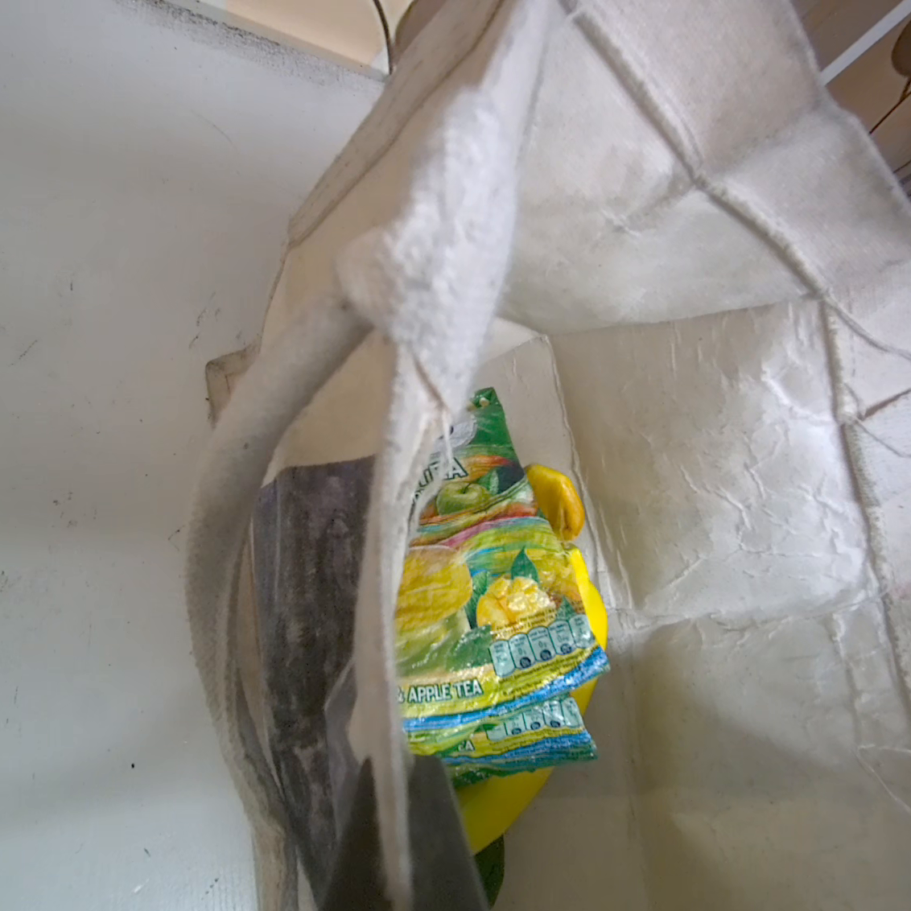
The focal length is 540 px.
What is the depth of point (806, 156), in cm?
13.1
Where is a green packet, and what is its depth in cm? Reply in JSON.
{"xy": [496, 641], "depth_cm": 20.3}
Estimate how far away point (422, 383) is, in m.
0.070
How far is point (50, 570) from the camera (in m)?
0.277
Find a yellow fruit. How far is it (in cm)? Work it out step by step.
Location: (555, 491)
Opposite edges: (544, 466), (573, 539)
Size in the image = sqrt((573 - 544)^2 + (539 - 466)^2) = 79 px
Real size: about 3.6 cm
Depth = focal length * real size / size in the image = 540 * 3.6 / 79 = 24.6 cm
